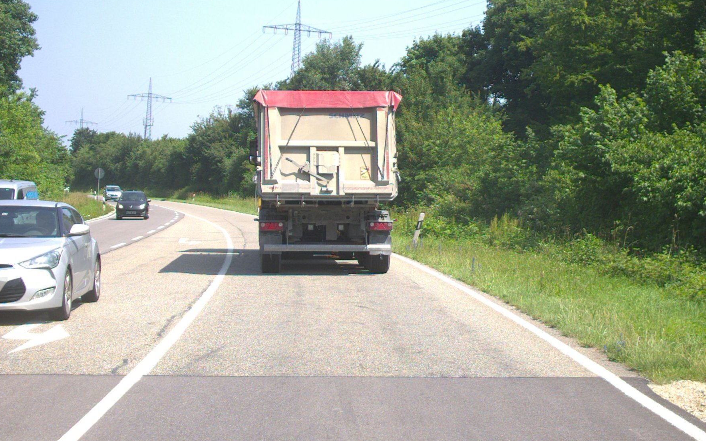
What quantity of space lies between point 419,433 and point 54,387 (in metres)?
3.28

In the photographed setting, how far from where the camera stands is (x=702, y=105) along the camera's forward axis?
106 ft

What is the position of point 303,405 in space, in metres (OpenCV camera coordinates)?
(-0.36, 1.33, 9.94)

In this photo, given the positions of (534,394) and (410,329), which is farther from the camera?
(410,329)

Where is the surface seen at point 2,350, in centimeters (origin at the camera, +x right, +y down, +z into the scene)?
(-333, 124, 1302)

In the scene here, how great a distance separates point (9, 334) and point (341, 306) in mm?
5089

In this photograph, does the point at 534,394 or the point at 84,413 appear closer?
the point at 84,413

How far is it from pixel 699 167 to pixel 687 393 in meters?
16.0

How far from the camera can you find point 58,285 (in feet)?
53.3

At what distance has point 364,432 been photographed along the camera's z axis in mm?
8759

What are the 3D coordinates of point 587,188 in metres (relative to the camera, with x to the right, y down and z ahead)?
(6.37, -0.87, 37.18)

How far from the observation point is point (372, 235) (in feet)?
81.6

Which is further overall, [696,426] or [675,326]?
[675,326]

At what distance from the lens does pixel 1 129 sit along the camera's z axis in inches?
2475

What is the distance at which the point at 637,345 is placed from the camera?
40.9ft

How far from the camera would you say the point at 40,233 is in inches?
668

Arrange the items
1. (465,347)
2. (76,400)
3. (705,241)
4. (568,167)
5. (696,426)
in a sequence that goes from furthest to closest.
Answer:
(568,167) → (705,241) → (465,347) → (76,400) → (696,426)

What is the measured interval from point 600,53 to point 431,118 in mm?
20633

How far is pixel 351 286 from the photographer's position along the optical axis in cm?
2198

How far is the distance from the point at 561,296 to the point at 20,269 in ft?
23.9

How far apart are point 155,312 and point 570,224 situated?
2318 centimetres

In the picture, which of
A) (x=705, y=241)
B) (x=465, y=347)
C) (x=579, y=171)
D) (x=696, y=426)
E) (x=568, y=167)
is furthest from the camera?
(x=568, y=167)

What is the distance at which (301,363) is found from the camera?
12.2 meters
